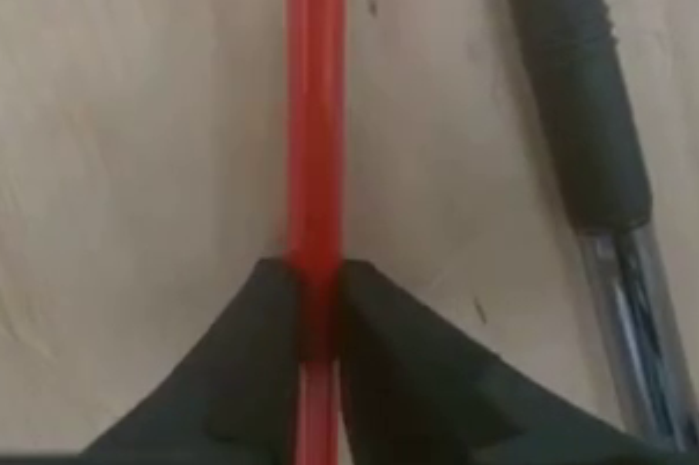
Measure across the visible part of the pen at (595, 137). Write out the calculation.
True size ~ 1.0 cm
Edge pixels: (552, 150), (635, 127)
Size in pixels = sqrt((635 - 552)**2 + (150 - 127)**2) = 86 px
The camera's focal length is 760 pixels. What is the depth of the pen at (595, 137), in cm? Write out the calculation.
Distance from the camera = focal length * true size / size in pixels = 760 * 1.0 / 86 = 8.8 cm
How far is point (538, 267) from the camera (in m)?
0.099
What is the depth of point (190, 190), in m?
0.097
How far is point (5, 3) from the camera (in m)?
0.092
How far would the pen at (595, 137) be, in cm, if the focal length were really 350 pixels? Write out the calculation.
Distance from the camera = focal length * true size / size in pixels = 350 * 1.0 / 86 = 4.1 cm
